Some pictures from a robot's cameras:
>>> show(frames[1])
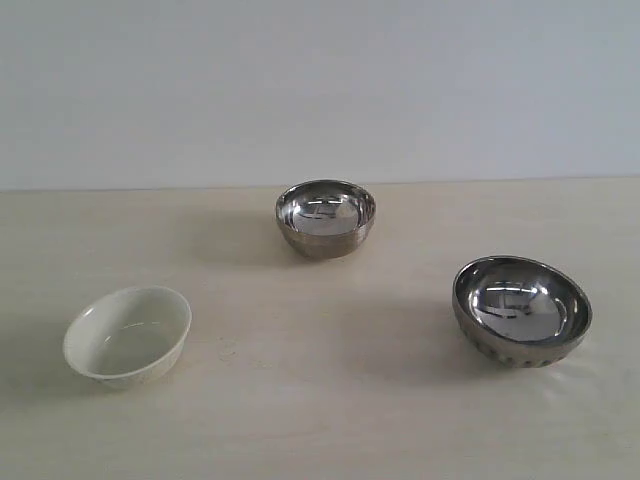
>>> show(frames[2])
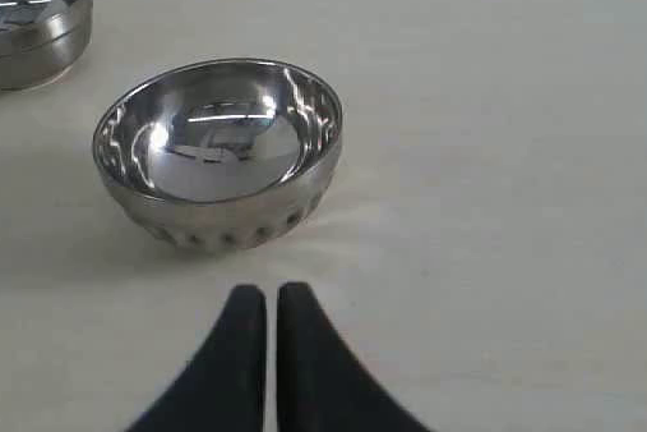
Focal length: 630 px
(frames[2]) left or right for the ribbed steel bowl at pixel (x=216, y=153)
left
